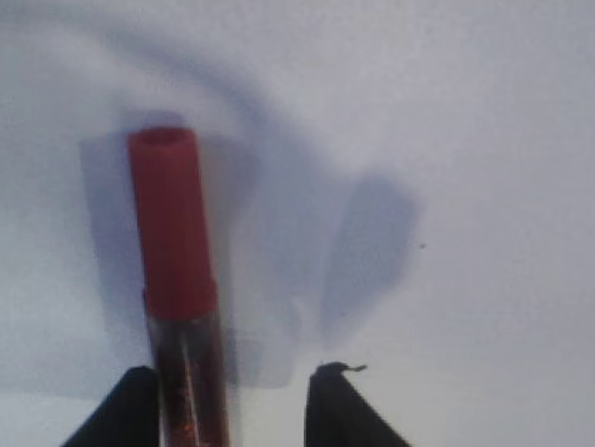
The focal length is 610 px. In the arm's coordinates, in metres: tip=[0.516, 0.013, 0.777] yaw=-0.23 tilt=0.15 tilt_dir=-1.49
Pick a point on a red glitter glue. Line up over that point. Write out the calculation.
Red glitter glue: pixel (179, 343)
Going straight down, the gripper lands at: (233, 396)
Gap right in the picture ≈ -0.010 m
Gap up in the picture ≈ 0.016 m
Picture right, in the arm's axes = (cos(yaw), sin(yaw)) = (cos(-0.23), sin(-0.23)) = (0.974, -0.228)
Picture up, in the arm's axes = (-sin(yaw), cos(yaw)) = (0.228, 0.974)
Move = gap right · picture right + gap up · picture up = -0.010 · (0.974, -0.228) + 0.016 · (0.228, 0.974) = (-0.006, 0.018) m
Target = tip + move = (0.516, 0.013) + (-0.006, 0.018) = (0.510, 0.031) m
Distance to move = √((-0.006)² + 0.018²) = 0.019 m
Lined up before moving (within 0.02 m)? 0.019 < 0.02, so yes
